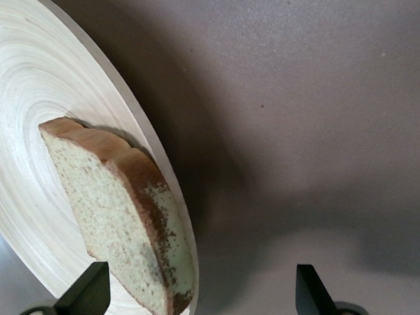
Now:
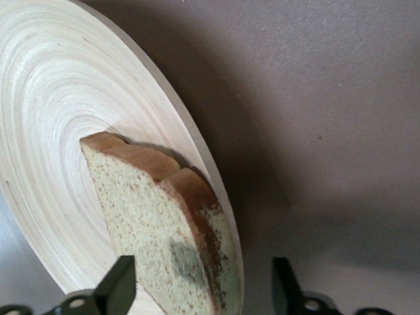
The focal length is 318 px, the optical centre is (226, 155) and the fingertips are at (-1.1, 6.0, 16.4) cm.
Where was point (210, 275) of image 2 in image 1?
[157, 252]
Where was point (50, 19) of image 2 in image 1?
out of view
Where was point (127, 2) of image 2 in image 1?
out of view
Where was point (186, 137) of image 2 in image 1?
[128, 115]
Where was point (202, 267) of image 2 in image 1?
[149, 244]
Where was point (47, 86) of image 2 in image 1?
[2, 73]
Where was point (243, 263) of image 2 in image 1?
[195, 239]
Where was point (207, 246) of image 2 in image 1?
[153, 223]
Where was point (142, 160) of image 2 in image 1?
[92, 142]
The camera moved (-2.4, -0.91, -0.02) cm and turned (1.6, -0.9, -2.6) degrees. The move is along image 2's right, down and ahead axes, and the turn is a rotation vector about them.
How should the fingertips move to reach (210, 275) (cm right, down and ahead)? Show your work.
In image 1: (157, 252)
Lens distortion: small
Corrected for the turn = (157, 252) rotated by (-1.6, 0.9, 2.6) degrees = (157, 258)
Disparity in x = 157 − 210 = -53 px
Pixels from centre = 157 − 226 = -69 px
Depth = (focal length × move right − pixels from centre × move ahead) / disparity = (318 × (-2.4) − (-69) × (-0.02)) / (-53) = (-763.2 − 1.38) / (-53) = -764.58 / (-53) = 14.4 cm
Right of the camera = (x − centre x) × depth / focal length = (210 − 226) × 14.4 / 318 = -0.7 cm
Down from the camera = (y − centre y) × depth / focal length = (275 − 155) × 14.4 / 318 = 5.4 cm
Offset = (right, down, depth) − fingertips = (-0.7, 5.4, 14.4) − (-1.1, 6.0, 16.4) = (0.4, -0.6, -2.0) cm
If I closed now, would that point be between the fingertips? yes
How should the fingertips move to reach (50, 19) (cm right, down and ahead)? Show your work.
In image 1: out of view, so can't triangulate
Depth ≈ 18.5 cm
Right of the camera ≈ -10.4 cm
Down from the camera ≈ -8.0 cm
Offset = (right, down, depth) − fingertips = (-10.4, -8.0, 18.5) − (-1.1, 6.0, 16.4) = (-9.3, -14.0, 2.1) cm
If I closed now, would that point be between the fingertips? no
